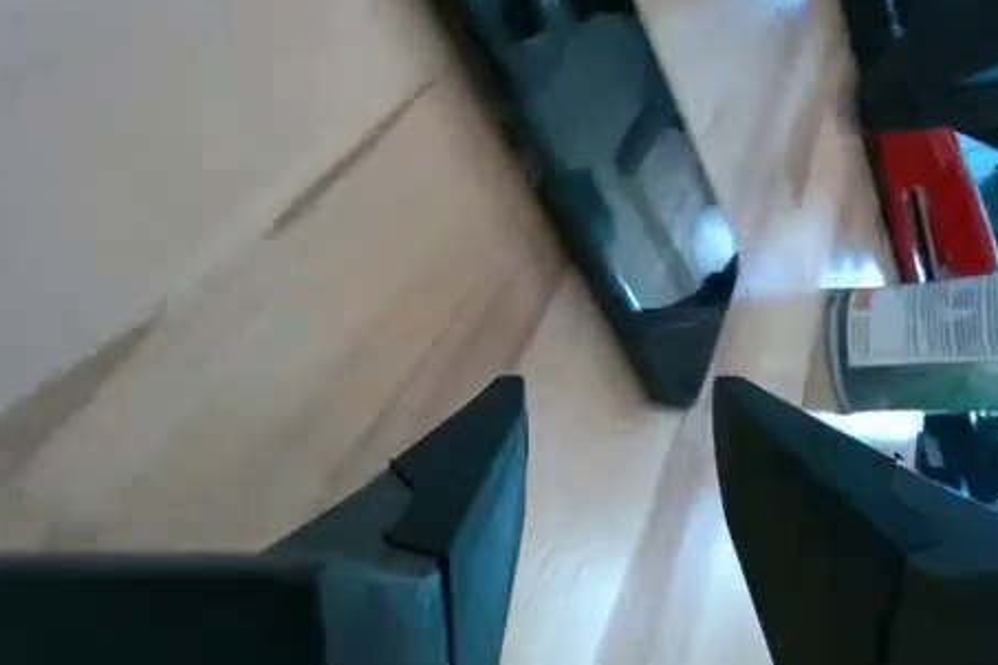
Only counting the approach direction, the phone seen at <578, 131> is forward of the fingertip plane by 0.068 meters.
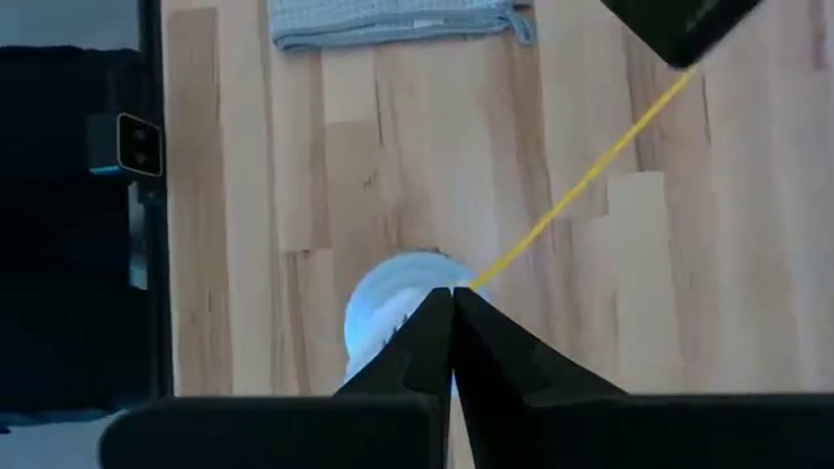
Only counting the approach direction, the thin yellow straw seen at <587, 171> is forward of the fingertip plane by 0.235 meters.
